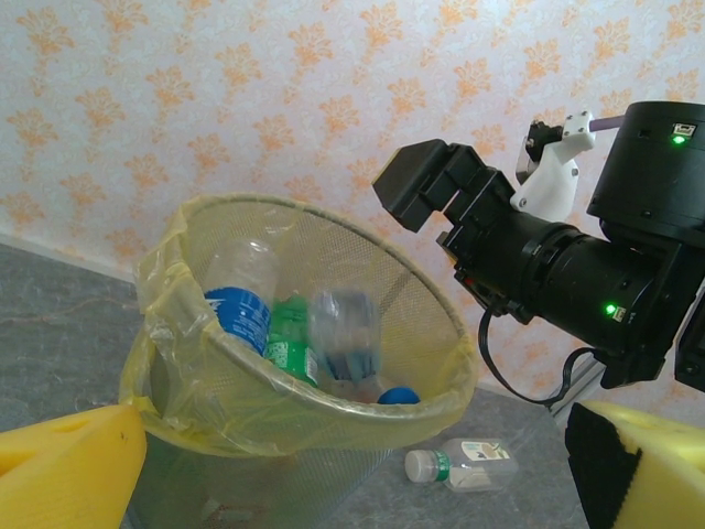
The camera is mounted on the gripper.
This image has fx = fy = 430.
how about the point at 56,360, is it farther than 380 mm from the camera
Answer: yes
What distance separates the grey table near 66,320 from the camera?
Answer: 545 mm
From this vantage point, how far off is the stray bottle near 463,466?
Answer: 594 mm
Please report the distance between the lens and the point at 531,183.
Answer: 292 mm
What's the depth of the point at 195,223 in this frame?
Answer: 347 mm
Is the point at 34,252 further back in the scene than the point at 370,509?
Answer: yes
